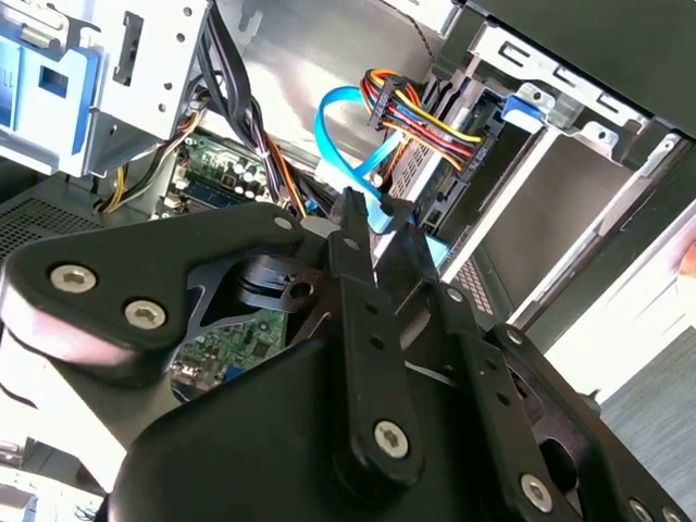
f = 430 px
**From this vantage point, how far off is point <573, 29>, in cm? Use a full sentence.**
Looking through the camera, point <573, 29> is about 15.6 cm away.

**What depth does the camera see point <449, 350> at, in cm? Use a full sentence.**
Measured from the camera, point <449, 350> is 10.1 cm away.

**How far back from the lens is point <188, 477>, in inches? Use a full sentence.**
The estimated depth of point <188, 477> from the camera is 2.1 in.

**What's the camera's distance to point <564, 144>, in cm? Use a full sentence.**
The camera sees point <564, 144> at a depth of 28.4 cm.

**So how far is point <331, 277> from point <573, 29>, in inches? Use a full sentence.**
Between point <331, 277> and point <573, 29>, the distance is 5.3 in.

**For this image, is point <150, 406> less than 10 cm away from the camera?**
Yep

